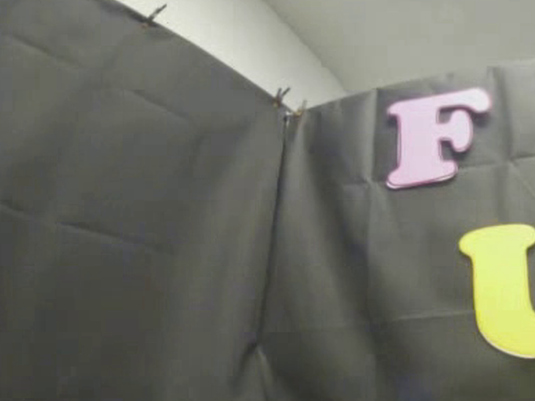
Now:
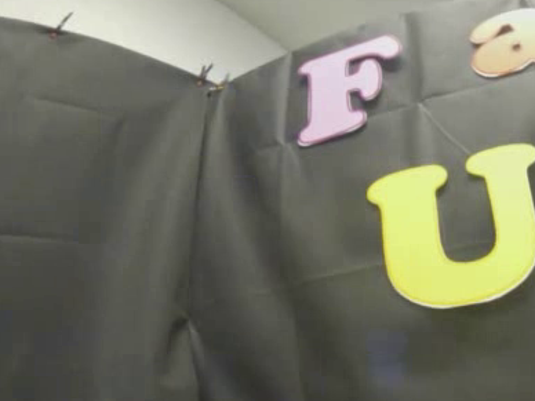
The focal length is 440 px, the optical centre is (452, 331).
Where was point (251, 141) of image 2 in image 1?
[335, 174]
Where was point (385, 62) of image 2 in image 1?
[476, 116]
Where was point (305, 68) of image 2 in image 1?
[393, 109]
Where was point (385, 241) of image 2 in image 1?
[476, 292]
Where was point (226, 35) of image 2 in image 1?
[295, 58]
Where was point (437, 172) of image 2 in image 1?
[528, 232]
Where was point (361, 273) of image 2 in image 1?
[450, 319]
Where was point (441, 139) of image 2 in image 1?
[529, 200]
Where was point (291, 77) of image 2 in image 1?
[378, 116]
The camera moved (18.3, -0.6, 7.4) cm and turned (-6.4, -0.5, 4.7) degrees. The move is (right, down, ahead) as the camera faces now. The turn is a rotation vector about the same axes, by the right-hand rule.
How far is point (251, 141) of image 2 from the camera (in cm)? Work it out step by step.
In image 1: (335, 174)
Lens distortion: too large to triangulate
Depth ≈ 102.3 cm
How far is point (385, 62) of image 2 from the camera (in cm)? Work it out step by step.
In image 1: (476, 116)
Lens distortion: too large to triangulate
Depth ≈ 91.0 cm
